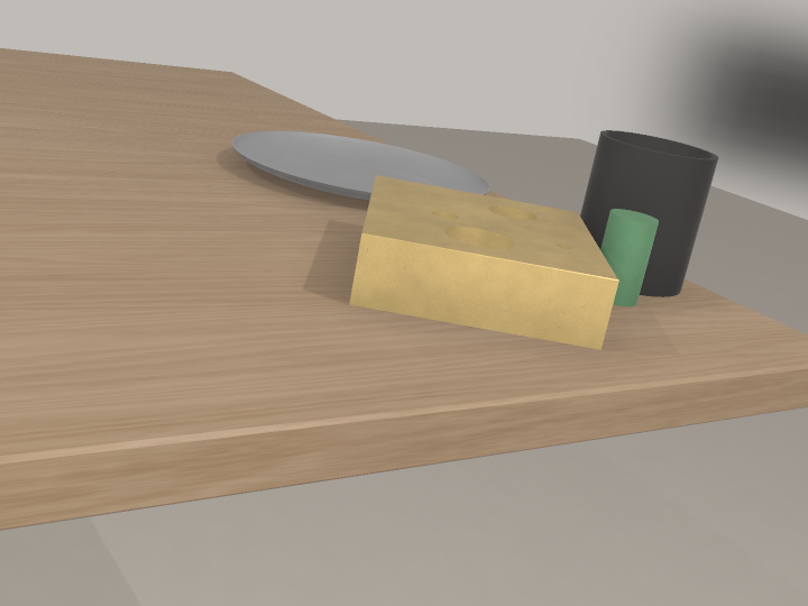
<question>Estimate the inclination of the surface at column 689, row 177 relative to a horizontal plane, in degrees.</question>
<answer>90</answer>
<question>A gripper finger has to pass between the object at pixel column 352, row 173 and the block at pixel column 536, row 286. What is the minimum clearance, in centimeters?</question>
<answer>5.4</answer>
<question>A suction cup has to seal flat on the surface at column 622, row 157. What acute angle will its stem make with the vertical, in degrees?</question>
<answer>90</answer>
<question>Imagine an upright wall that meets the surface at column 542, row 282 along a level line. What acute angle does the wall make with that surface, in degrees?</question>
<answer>0</answer>
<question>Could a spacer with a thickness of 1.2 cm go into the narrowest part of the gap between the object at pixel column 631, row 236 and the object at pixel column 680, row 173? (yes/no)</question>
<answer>No.</answer>
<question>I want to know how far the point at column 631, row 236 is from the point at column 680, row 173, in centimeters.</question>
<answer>6.0</answer>
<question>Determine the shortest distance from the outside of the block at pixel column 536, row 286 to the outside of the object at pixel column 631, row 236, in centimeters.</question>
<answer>1.0</answer>
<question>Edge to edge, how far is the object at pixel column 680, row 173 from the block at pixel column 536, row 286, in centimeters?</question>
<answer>0.5</answer>
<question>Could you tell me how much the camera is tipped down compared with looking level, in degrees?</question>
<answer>18</answer>
